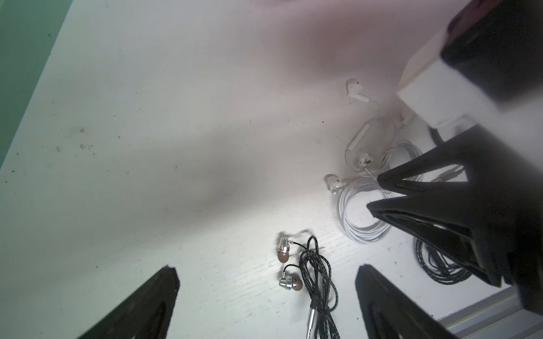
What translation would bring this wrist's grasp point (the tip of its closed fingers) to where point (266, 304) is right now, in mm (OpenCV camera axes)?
(-2, 83, 102)

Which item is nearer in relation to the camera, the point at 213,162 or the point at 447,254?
the point at 447,254

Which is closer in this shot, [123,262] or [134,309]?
[134,309]

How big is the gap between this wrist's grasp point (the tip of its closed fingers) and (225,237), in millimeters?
112

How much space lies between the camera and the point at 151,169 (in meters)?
0.193

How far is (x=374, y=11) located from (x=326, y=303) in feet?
1.006

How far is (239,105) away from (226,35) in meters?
0.073

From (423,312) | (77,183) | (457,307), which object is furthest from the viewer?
(457,307)

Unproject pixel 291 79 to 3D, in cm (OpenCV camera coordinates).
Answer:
(2.5, -9.0, 20.9)

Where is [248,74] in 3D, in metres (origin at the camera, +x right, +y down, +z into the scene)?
(-0.021, -0.094, 0.205)

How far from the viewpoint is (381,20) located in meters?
0.220

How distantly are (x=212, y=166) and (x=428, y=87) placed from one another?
0.575 feet

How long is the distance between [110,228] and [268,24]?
0.258 metres

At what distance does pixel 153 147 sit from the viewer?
194mm

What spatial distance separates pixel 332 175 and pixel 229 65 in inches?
6.21

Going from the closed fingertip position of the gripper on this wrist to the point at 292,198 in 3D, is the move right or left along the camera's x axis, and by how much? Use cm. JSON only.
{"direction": "right", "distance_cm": 2.6}

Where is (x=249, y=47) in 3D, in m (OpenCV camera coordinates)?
(-0.020, -0.122, 0.207)

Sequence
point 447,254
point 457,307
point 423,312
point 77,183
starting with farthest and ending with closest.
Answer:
1. point 457,307
2. point 77,183
3. point 447,254
4. point 423,312

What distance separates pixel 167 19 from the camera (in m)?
0.201

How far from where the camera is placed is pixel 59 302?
0.596 feet

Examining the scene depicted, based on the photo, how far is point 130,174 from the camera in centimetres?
19.2

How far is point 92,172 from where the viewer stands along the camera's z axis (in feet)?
0.619

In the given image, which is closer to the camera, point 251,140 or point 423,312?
point 423,312

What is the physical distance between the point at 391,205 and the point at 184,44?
0.246m

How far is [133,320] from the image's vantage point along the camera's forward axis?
0.216 ft

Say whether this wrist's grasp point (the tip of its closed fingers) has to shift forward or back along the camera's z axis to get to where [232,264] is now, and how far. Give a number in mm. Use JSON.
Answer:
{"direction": "forward", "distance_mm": 101}

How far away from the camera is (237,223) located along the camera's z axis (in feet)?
0.650
